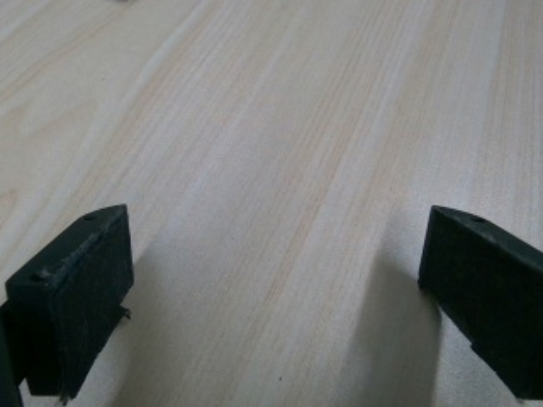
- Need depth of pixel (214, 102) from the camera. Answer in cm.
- 13.4 centimetres
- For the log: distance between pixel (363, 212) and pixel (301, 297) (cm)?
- 3.4 centimetres
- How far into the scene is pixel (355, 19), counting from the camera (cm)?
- 16.0 centimetres
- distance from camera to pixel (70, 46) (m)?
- 0.143 metres
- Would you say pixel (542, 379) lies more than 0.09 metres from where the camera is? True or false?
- false
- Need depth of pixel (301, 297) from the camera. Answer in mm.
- 104 millimetres
